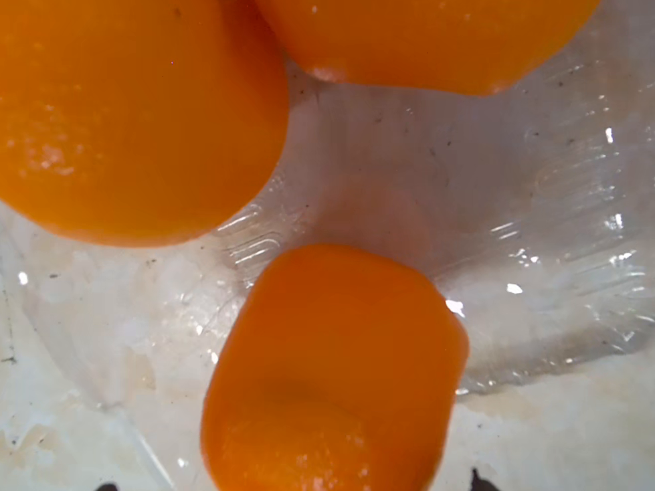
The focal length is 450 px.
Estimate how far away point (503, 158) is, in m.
0.136
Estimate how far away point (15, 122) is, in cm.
7.4
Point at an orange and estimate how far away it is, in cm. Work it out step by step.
Location: (341, 393)
Opposite edges: (217, 364), (442, 451)
Apparent size = sqrt((442 - 217)**2 + (451 - 364)**2) = 241 px
Real size ~ 5.7 cm
Distance = focal length * real size / apparent size = 450 * 5.7 / 241 = 10.6 cm
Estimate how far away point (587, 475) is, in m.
0.169
